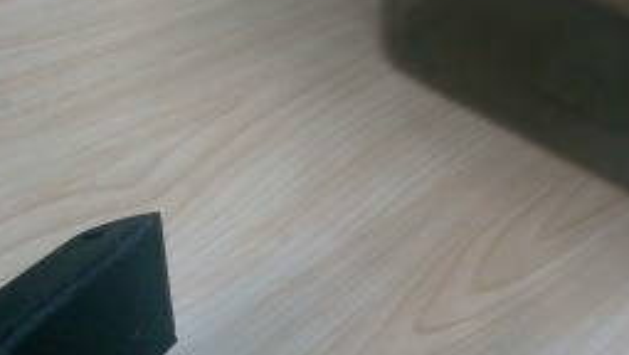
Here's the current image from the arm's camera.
Q: Would you say pixel <445, 319> is behind pixel <257, 92>, depth-wise, from the camera's view?
A: Nope
Q: How far away does pixel <334, 117> sit from the point where this was shot, in centimetres?
A: 25.0 centimetres
Q: Tell me the distance from the viewpoint to pixel <114, 87>. I need it in centimetres.
A: 26.2 centimetres
Q: Camera distance of pixel <3, 30>, in centimetres?
A: 28.6 centimetres
Q: Pixel <363, 67> is how far from the camera, in centimetres?
A: 26.9 centimetres
Q: If I drew a straight line from pixel <363, 67> to pixel <124, 8>, how long would it be, in centimetres?
A: 12.8 centimetres
Q: Distance between pixel <3, 30> and pixel <114, 87> please
I need it in centimetres.
A: 7.0 centimetres
